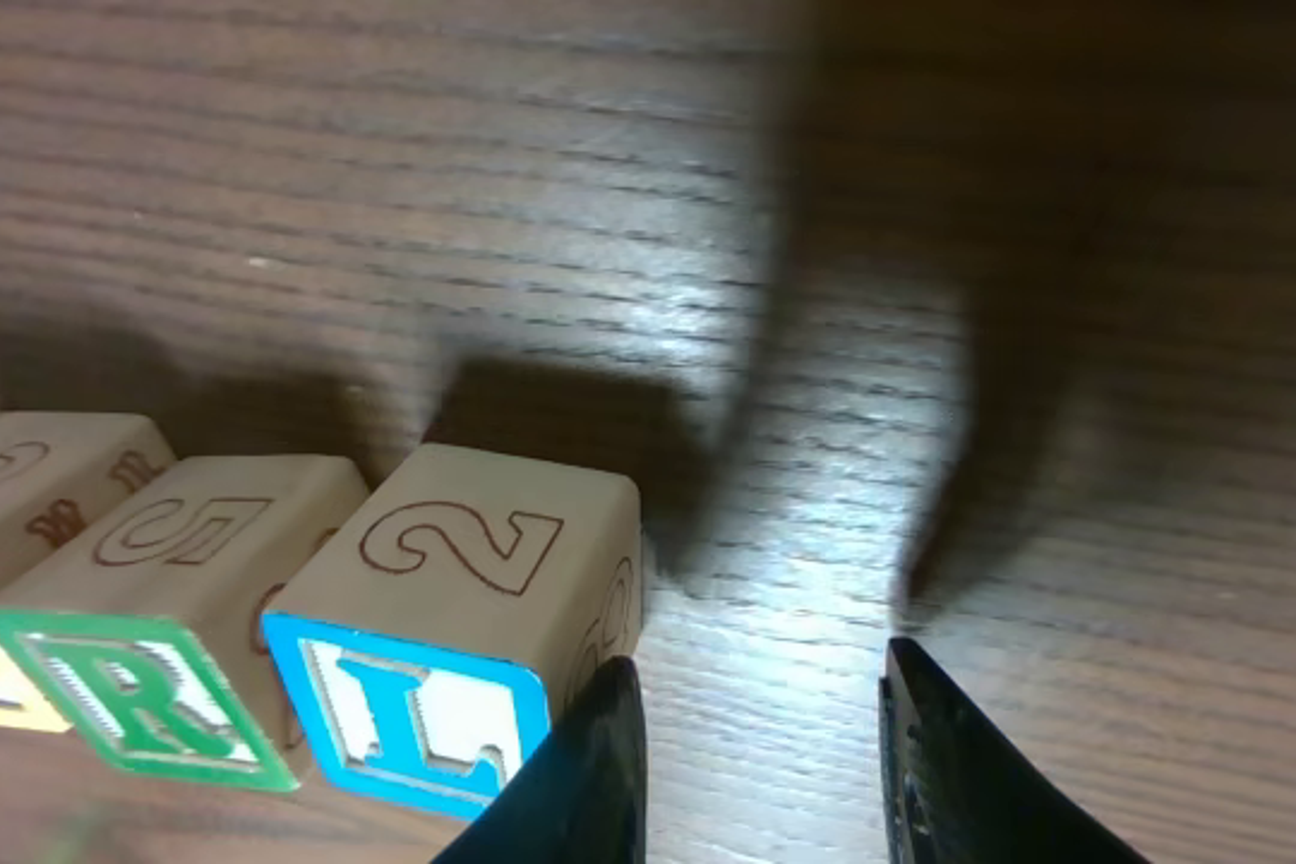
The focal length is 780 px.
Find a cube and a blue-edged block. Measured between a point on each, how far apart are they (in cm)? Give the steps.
Cube: pixel (447, 622), depth: about 7.8 cm
Blue-edged block: pixel (426, 721), depth: about 8.2 cm
Gap in the image plane: about 1.2 cm
Depth gap = 8.2 - 7.8 = 0.4 cm
Total distance = sqrt(gap in the image plane^2 + depth gap^2) = sqrt(1.2^2 + 0.4^2) = 1.3 cm
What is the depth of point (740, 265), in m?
0.079
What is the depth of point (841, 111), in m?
0.069
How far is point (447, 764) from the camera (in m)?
0.086
